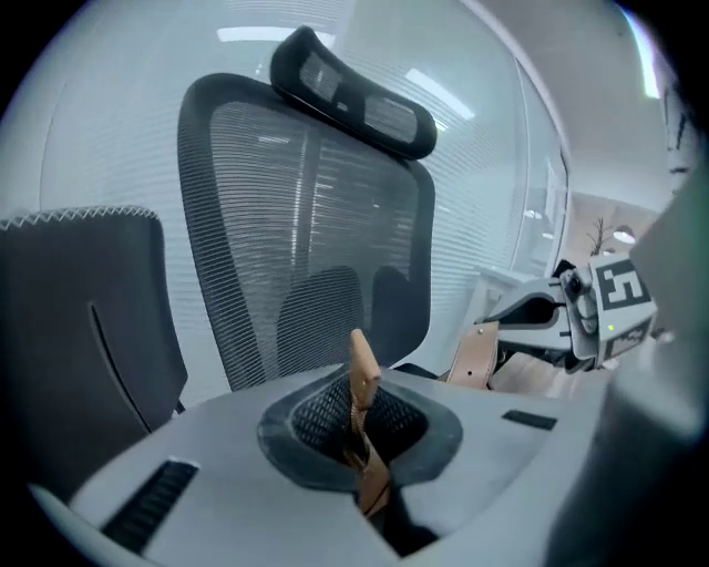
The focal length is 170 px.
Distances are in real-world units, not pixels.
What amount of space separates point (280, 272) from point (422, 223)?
13.47 inches

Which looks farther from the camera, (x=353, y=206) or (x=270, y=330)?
(x=353, y=206)

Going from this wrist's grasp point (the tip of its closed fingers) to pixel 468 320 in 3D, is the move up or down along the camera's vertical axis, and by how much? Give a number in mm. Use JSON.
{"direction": "down", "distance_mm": 116}

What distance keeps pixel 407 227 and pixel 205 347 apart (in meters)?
0.500

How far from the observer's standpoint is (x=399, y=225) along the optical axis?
0.327 m

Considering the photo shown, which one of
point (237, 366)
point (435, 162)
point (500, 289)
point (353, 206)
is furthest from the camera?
point (500, 289)

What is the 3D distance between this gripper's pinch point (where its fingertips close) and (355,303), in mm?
157

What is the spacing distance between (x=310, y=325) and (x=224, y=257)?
0.134m

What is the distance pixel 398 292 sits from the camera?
1.107 feet

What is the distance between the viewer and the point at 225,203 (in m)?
0.147

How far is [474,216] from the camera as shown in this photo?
1.761 ft

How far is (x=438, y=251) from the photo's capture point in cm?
52.1

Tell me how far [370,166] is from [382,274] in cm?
20.0

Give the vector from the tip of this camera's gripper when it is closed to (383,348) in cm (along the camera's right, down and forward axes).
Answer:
(5.2, 8.1, 21.8)

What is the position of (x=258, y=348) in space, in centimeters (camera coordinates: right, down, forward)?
(-11.5, 7.8, 17.7)

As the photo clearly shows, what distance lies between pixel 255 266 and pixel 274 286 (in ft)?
0.106

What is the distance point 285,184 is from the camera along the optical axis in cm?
18.7

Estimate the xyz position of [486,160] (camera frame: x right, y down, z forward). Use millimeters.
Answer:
(532, -498, 476)

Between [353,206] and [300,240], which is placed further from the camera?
[353,206]

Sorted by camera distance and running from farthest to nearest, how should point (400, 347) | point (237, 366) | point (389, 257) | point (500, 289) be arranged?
point (500, 289)
point (400, 347)
point (389, 257)
point (237, 366)

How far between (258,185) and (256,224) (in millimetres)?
49

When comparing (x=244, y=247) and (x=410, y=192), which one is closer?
(x=244, y=247)

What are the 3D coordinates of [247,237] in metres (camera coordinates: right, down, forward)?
(-0.122, -0.052, 0.168)

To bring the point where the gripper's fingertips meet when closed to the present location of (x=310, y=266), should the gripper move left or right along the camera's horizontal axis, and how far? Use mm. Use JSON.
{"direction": "left", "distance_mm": 66}

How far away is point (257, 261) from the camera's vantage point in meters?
0.177

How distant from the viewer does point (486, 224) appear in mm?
576

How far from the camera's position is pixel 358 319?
27.3cm
